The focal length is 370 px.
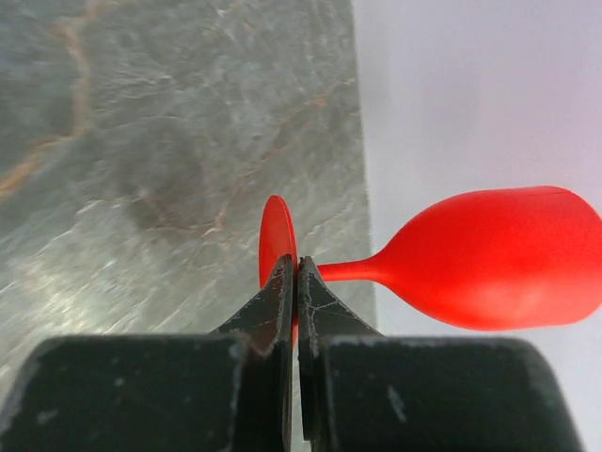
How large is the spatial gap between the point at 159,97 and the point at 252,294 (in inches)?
5.75

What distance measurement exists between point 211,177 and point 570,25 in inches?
10.12

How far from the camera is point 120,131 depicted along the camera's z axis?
0.179 meters

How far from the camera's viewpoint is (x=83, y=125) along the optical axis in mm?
166

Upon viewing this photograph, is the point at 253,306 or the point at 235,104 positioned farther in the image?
the point at 235,104

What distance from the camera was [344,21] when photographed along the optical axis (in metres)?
0.280

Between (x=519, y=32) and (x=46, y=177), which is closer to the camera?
(x=46, y=177)

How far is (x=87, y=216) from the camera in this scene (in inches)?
6.93

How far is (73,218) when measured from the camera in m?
0.172

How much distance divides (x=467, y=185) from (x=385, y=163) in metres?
0.081

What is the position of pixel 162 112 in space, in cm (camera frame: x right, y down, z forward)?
(-7.3, -6.0, 19.2)

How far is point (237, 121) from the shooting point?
0.228 metres

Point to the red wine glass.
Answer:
(499, 259)

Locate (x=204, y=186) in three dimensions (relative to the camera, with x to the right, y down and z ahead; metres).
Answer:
(-0.058, -0.024, 0.221)

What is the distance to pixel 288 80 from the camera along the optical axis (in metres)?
0.252

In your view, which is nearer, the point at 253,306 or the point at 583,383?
the point at 253,306

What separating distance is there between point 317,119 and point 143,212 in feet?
0.490

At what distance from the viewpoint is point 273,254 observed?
17.4 cm
